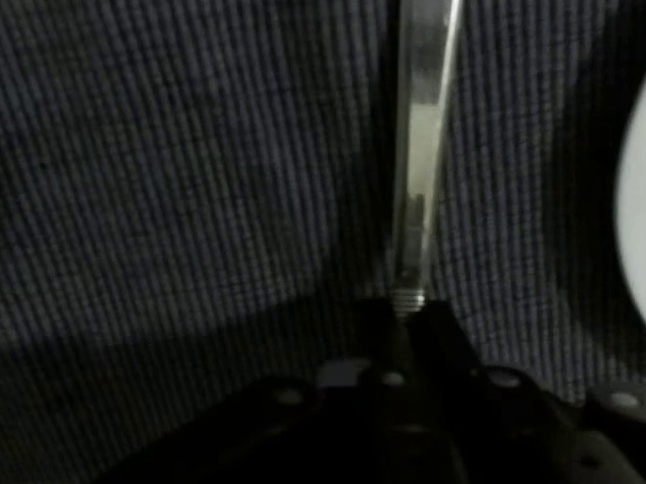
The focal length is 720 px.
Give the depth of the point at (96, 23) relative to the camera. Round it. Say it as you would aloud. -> fifteen centimetres
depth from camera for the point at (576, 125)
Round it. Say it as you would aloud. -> seventeen centimetres
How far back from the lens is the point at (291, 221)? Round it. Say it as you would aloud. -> seventeen centimetres
